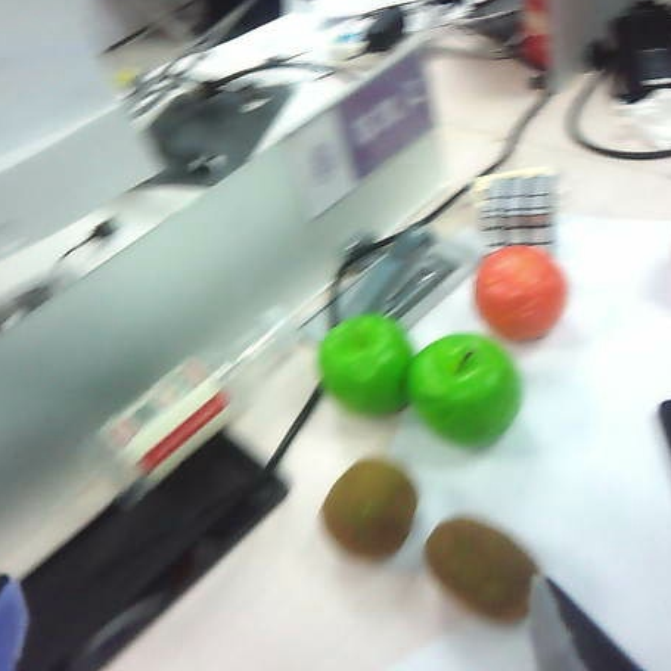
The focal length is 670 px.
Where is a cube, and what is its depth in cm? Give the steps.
Position in the image: (513, 207)
Edges: (475, 211), (556, 207)
Size in pixels = √((556 − 475)² + (211 − 207)²) = 81 px
Physical size ≈ 7.0 cm
Depth = focal length × physical size ÷ size in pixels = 670 × 7.0 ÷ 81 = 57.9 cm
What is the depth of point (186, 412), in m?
0.52
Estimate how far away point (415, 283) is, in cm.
61.6
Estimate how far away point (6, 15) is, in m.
0.51
